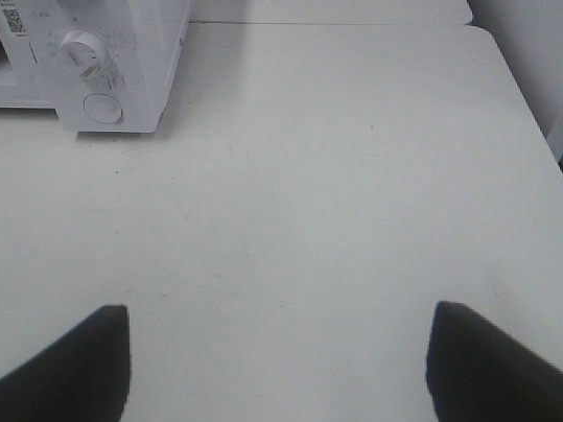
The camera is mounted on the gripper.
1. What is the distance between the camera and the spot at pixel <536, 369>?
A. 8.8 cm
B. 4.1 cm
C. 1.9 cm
A
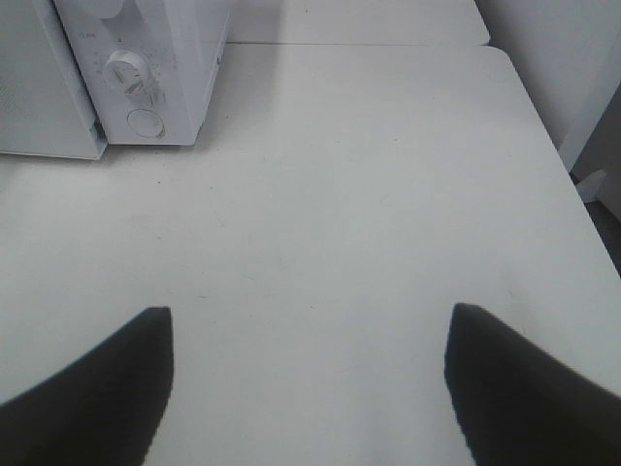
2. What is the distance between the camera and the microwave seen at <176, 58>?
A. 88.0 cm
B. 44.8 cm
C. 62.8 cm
B
